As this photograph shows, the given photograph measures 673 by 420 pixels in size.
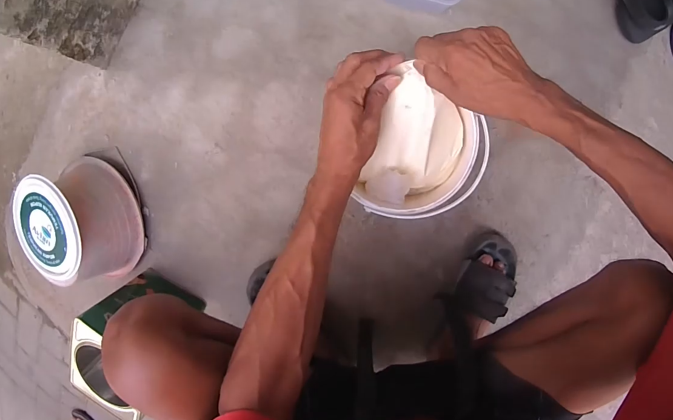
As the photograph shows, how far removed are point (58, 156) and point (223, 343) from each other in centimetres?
63.0

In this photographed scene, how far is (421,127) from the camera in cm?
39.6

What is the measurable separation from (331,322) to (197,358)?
39.2 centimetres

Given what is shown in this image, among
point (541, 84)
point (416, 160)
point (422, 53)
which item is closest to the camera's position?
point (541, 84)

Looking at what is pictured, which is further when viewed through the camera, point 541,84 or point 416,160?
point 416,160

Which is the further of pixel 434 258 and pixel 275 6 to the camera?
pixel 434 258

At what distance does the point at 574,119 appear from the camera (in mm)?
257

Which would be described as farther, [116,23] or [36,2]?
[116,23]

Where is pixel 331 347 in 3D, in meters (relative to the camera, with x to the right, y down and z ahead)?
(-0.009, 0.241, 0.624)

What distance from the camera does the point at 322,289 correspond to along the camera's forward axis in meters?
0.35

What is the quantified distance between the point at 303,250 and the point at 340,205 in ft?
0.18

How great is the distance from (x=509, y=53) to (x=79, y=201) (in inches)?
24.64

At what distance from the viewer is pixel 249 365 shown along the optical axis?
0.30 m

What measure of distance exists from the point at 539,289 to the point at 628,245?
0.24m

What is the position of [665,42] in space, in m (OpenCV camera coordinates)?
(0.728, -0.333, 0.516)

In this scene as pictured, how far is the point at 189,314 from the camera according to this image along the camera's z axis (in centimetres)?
33.2

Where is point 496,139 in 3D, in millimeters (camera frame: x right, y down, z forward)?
(278, -116, 599)

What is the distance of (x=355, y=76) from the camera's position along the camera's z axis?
34.2 cm

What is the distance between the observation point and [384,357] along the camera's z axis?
70.7cm

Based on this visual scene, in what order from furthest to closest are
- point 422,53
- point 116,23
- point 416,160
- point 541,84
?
1. point 116,23
2. point 416,160
3. point 422,53
4. point 541,84

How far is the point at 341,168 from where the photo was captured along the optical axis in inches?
14.03

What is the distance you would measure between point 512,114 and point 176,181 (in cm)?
56.0

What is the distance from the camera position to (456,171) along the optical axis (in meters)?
0.47
